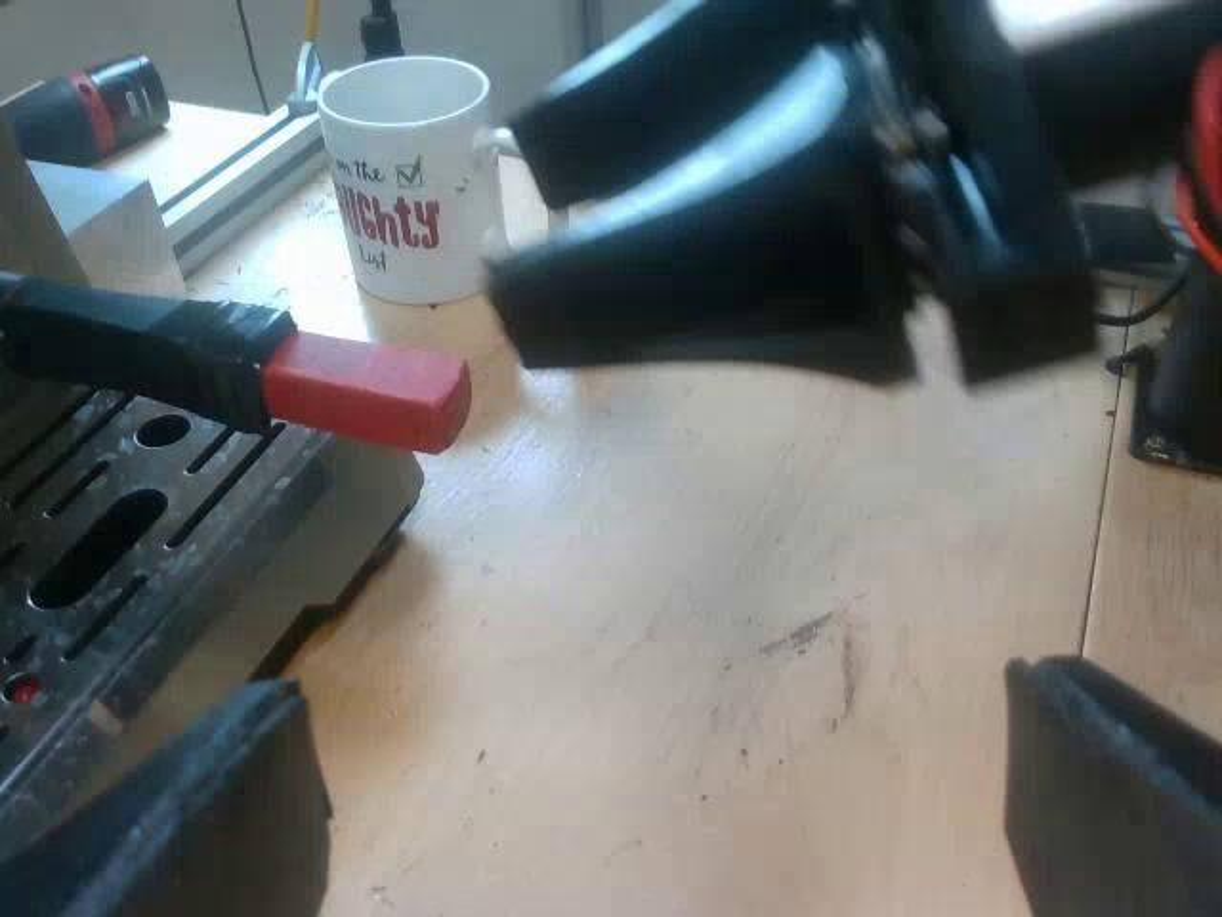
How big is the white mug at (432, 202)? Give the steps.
Physical size: about 12.0 cm
Edge pixels: (400, 57), (454, 298)
Size in the image = sqrt((454 - 400)^2 + (298 - 57)^2) = 247 px
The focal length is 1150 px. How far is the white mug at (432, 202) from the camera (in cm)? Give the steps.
Depth = focal length * physical size / size in the image = 1150 * 12.0 / 247 = 55.9 cm
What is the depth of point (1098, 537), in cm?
44.3
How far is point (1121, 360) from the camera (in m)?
0.520
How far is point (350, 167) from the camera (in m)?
0.535
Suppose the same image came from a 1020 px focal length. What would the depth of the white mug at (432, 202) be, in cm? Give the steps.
Depth = focal length * physical size / size in the image = 1020 * 12.0 / 247 = 49.6 cm
